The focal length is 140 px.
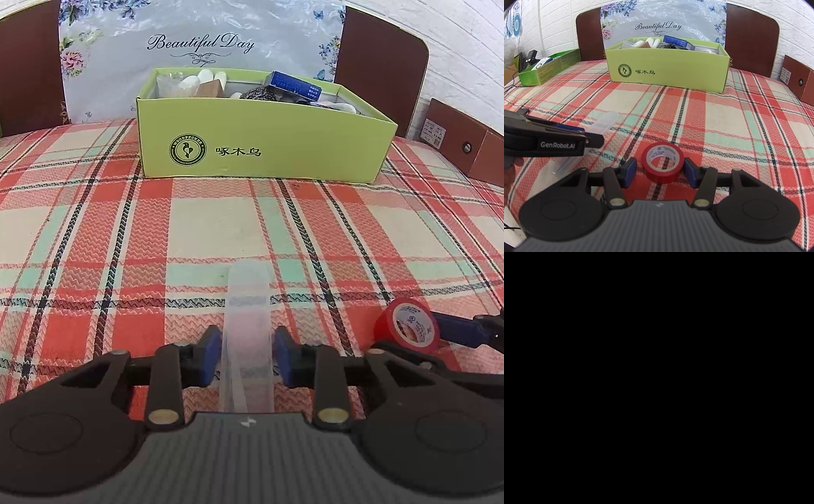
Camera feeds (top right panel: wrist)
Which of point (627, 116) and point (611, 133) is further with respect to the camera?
point (627, 116)

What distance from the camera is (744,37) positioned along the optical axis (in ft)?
1.18

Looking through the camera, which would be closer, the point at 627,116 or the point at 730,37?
the point at 627,116

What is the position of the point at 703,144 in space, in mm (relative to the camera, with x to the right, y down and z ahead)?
(60, 26, 187)

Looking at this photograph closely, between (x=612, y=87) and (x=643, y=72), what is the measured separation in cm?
8.3

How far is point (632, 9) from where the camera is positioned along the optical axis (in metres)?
0.40

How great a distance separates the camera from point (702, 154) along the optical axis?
17.5 cm

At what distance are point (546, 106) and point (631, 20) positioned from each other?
0.42 metres

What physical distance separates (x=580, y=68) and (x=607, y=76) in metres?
0.20

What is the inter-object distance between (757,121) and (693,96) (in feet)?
0.45

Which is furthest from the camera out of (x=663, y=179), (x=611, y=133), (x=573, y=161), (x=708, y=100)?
(x=708, y=100)

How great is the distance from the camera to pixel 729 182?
0.08m

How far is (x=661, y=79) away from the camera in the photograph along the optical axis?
1.014ft

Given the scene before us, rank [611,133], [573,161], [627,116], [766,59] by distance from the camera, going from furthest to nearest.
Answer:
[766,59] → [627,116] → [611,133] → [573,161]

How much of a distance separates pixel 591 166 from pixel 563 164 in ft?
0.15

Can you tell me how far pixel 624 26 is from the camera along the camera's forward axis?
17.55 inches

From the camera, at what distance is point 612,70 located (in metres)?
0.32

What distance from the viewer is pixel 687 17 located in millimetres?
379

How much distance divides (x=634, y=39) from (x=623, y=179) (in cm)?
43.7

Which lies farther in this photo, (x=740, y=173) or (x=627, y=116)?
(x=627, y=116)

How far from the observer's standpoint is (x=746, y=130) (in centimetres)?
20.6

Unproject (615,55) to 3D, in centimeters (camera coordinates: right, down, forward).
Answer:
(-9.9, -16.0, 29.1)

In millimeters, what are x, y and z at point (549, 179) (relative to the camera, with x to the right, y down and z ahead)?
(-145, 70, 139)
